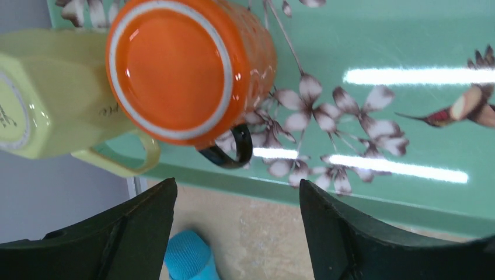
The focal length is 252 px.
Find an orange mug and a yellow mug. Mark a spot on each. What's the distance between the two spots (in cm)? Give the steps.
Orange mug: at (175, 67), depth ≈ 12.6 cm
Yellow mug: at (52, 98), depth ≈ 12.7 cm
Gap across the image ≈ 6.6 cm
Depth gap = 12.7 - 12.6 = 0.1 cm
Straight-line distance = sqrt(gap across the image^2 + depth gap^2) = sqrt(6.6^2 + 0.1^2) = 6.6 cm
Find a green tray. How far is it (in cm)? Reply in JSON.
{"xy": [408, 116], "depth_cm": 18.9}
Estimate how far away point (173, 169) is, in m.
0.253
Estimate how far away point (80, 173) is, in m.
0.265
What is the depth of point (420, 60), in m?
0.174
